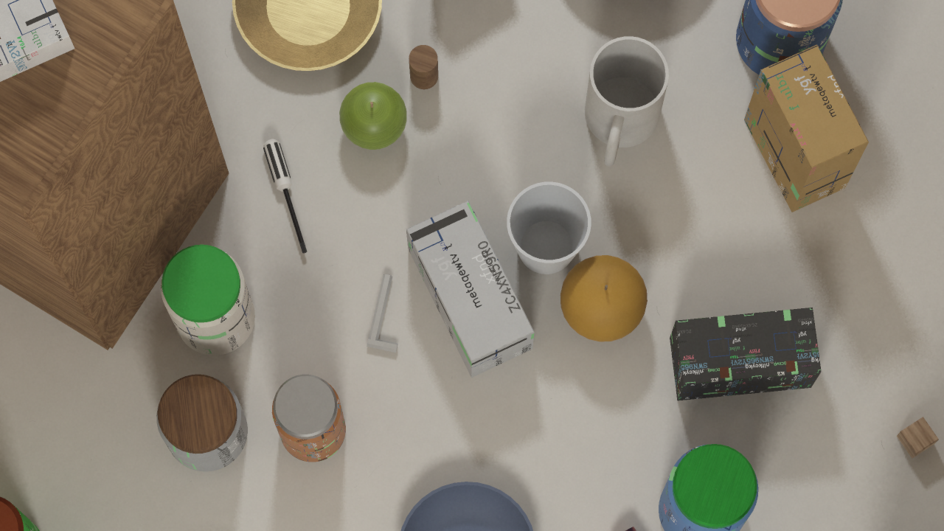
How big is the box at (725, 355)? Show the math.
Physical size: about 13.2 cm
Opposite edges: (672, 361), (817, 347)
Apparent size = sqrt((817 - 672)^2 + (361 - 347)^2) = 146 px
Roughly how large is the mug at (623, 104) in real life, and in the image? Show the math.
Physical size: about 11.8 cm
Opposite edges: (614, 162), (635, 37)
Apparent size = sqrt((635 - 614)^2 + (162 - 37)^2) = 127 px
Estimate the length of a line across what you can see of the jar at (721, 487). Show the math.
Physical size: about 8.2 cm
Opposite edges: (664, 487), (757, 487)
Apparent size = 757 - 664 = 93 px
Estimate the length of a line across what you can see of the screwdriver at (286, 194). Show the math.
Physical size: about 11.5 cm
Opposite edges: (269, 139), (304, 252)
Apparent size = sqrt((304 - 269)^2 + (252 - 139)^2) = 118 px
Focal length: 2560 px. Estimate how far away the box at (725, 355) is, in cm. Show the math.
Distance from the camera = focal length * physical size / apparent size = 2560 * 13.2 / 146 = 231.5 cm
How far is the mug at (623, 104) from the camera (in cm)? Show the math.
Distance from the camera = focal length * physical size / apparent size = 2560 * 11.8 / 127 = 237.9 cm
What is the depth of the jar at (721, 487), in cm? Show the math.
Distance from the camera = focal length * physical size / apparent size = 2560 * 8.2 / 93 = 225.7 cm
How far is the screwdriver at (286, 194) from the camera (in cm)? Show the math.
Distance from the camera = focal length * physical size / apparent size = 2560 * 11.5 / 118 = 249.5 cm
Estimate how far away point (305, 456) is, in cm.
235.9
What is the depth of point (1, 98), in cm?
197.9
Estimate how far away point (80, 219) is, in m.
2.09
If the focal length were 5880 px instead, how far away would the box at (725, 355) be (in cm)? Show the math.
Distance from the camera = focal length * physical size / apparent size = 5880 * 13.2 / 146 = 531.6 cm
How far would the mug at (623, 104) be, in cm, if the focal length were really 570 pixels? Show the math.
Distance from the camera = focal length * physical size / apparent size = 570 * 11.8 / 127 = 53.0 cm
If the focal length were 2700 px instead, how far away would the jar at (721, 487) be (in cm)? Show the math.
Distance from the camera = focal length * physical size / apparent size = 2700 * 8.2 / 93 = 238.1 cm
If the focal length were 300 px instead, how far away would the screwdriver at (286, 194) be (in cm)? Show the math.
Distance from the camera = focal length * physical size / apparent size = 300 * 11.5 / 118 = 29.2 cm
